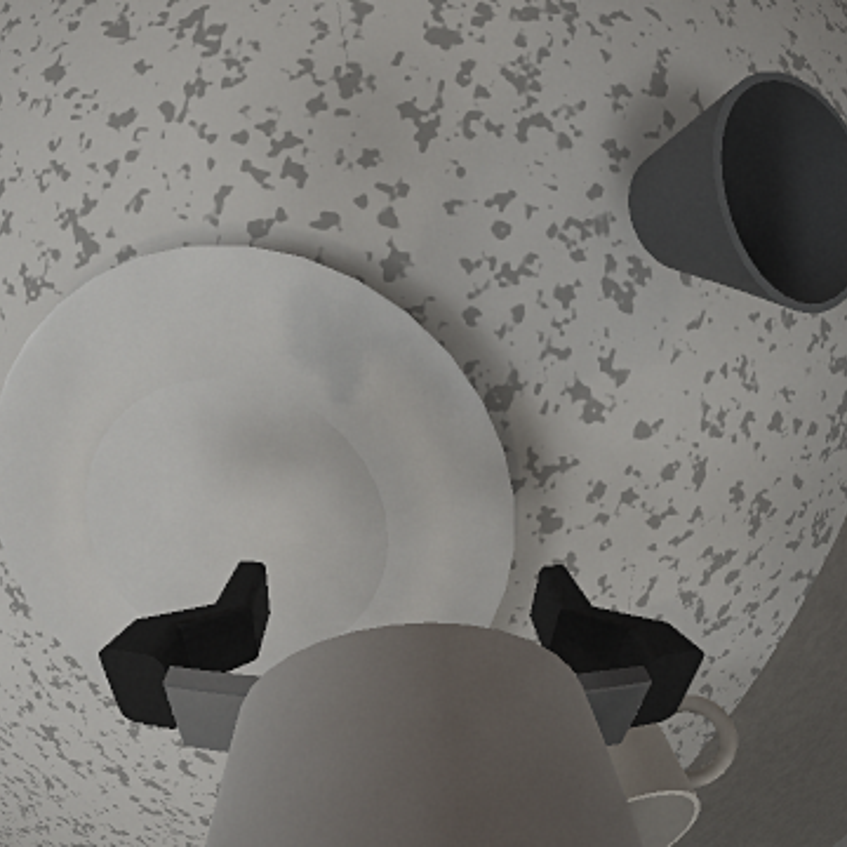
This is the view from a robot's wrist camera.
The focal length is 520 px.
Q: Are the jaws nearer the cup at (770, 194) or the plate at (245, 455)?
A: The plate.
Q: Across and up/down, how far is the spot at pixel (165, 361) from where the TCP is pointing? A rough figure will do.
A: Left by 9 cm, up by 5 cm.
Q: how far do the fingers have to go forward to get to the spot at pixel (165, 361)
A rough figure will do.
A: 8 cm.
